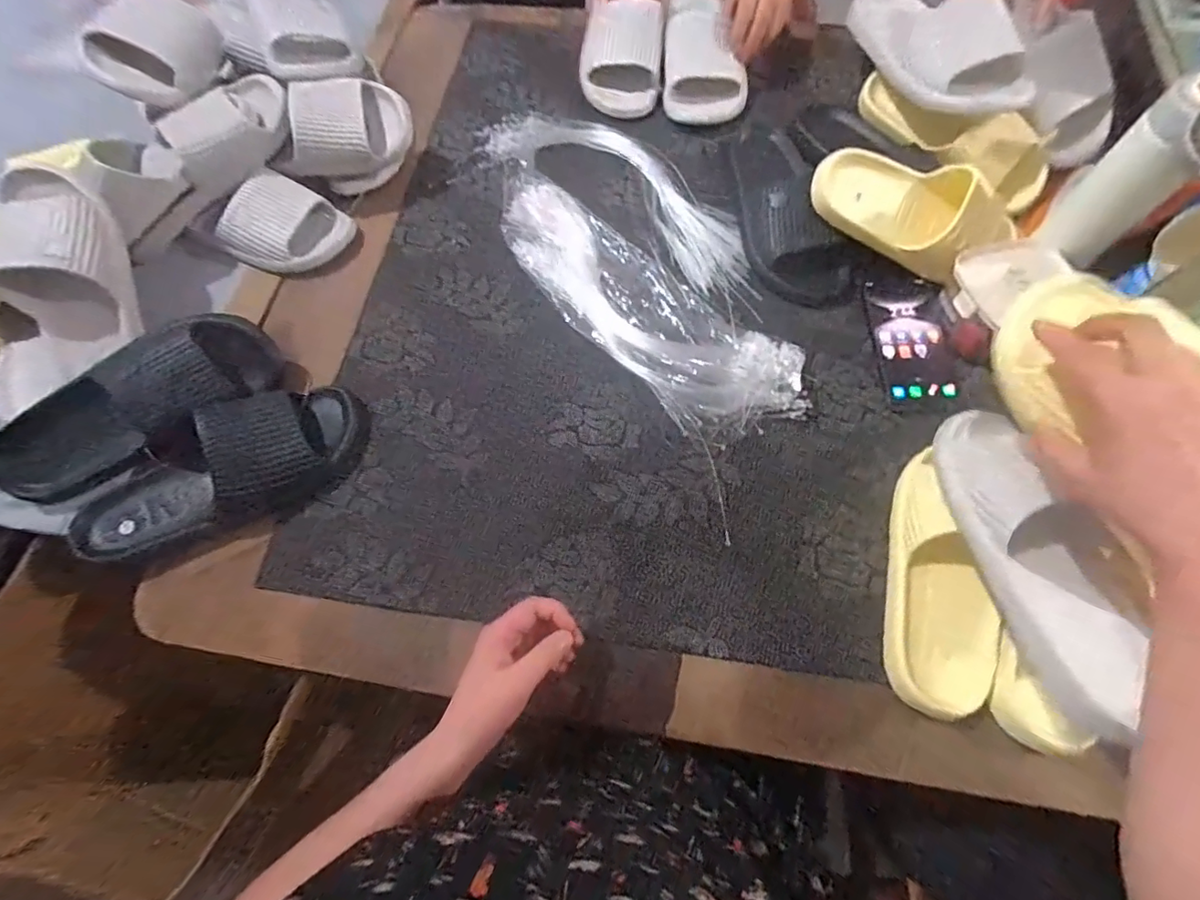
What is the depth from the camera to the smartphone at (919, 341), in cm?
58.2
